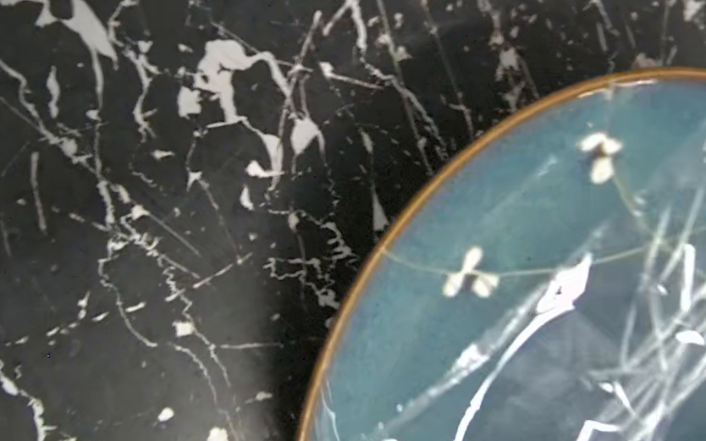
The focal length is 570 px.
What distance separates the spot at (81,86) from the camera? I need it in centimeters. 14.6 cm.
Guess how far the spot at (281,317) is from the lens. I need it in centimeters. 17.1 cm.
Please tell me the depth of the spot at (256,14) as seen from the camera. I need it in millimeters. 155 mm.
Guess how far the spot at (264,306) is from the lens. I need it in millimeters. 169 mm.
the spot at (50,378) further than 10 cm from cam Yes.
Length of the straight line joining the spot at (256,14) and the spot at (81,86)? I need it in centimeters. 5.1 cm.
